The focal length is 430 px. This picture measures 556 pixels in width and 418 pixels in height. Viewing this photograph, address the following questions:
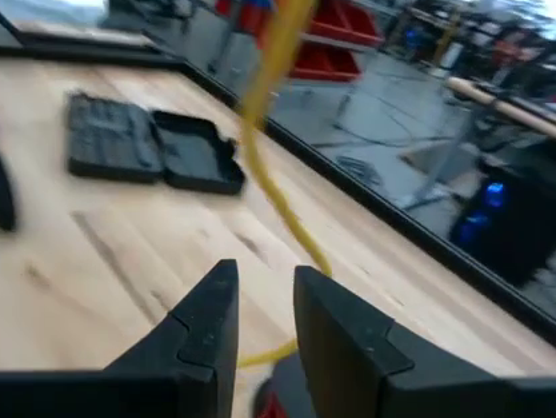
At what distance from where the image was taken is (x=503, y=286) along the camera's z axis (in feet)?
1.63

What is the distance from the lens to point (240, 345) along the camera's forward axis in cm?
29.9

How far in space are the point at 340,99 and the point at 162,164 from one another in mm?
4235

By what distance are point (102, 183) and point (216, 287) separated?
0.34 meters

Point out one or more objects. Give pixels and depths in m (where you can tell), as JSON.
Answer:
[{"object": "flat black case", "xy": [152, 144], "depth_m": 0.450}, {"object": "cord", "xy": [266, 86]}]

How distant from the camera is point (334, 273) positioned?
420mm

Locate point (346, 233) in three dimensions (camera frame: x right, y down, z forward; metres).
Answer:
(0.074, 0.027, 0.497)

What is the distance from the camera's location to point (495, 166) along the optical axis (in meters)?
2.56

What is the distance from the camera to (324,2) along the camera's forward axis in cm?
321.2

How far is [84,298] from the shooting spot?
0.902 ft

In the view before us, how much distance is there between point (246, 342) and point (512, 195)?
2.46 metres

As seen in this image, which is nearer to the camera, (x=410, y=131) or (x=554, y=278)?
(x=554, y=278)

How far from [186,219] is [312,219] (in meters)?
0.16

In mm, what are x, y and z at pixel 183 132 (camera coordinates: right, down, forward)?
(-121, -97, 540)

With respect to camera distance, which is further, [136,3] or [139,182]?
[136,3]

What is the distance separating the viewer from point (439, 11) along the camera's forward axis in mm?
4791

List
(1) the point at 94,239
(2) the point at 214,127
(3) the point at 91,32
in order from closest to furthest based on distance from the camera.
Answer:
(1) the point at 94,239
(2) the point at 214,127
(3) the point at 91,32

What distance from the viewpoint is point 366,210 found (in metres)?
0.57
